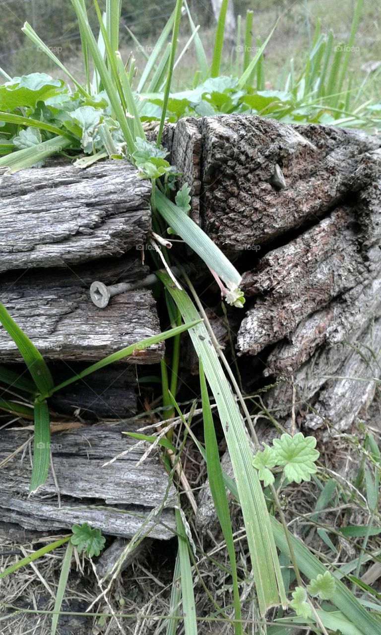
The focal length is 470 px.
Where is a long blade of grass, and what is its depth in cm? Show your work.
Pixel: (238, 460)
Opposite edges: (172, 225), (283, 603)
Apparent size = sqrt((283 - 172)^2 + (603 - 225)^2) = 394 px
Actual size: about 29.0 cm
Depth = focal length * actual size / apparent size = 470 * 29.0 / 394 = 34.6 cm
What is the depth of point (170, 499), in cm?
43.6
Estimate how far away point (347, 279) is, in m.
0.516
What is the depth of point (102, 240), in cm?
40.2
